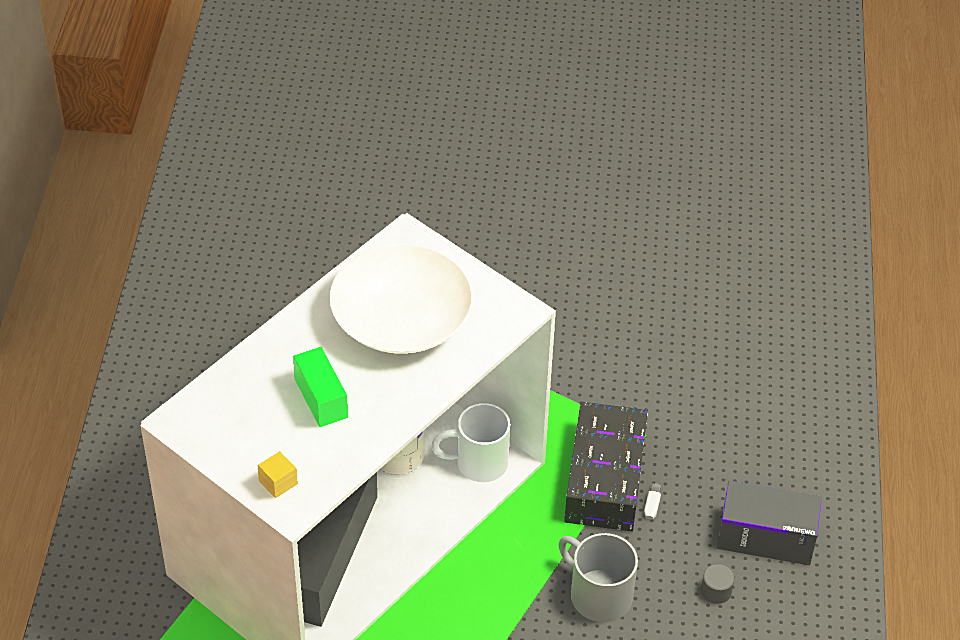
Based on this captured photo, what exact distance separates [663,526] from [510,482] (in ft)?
0.722

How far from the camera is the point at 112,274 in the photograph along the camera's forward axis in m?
4.268

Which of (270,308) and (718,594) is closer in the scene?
(718,594)

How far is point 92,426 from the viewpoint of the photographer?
9.561ft

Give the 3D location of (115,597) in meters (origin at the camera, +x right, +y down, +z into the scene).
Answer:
(-0.485, 0.369, 2.728)

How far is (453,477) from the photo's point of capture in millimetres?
2855

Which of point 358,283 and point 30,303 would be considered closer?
point 358,283

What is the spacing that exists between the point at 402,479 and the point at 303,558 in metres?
0.241

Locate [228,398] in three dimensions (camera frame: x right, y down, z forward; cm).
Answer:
(-31.0, 9.7, 253.2)

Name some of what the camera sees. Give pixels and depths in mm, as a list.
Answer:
- cylinder (717,583): 2718 mm
- box (606,466): 2805 mm

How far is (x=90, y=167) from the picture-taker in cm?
447.1

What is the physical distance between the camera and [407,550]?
277.4 centimetres

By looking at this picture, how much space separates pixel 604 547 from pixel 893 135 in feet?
6.985

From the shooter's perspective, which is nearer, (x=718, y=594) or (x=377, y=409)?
(x=377, y=409)

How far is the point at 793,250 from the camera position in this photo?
3.162 m

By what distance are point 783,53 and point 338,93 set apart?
753 millimetres

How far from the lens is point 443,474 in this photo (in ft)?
9.376

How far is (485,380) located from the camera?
284.5cm
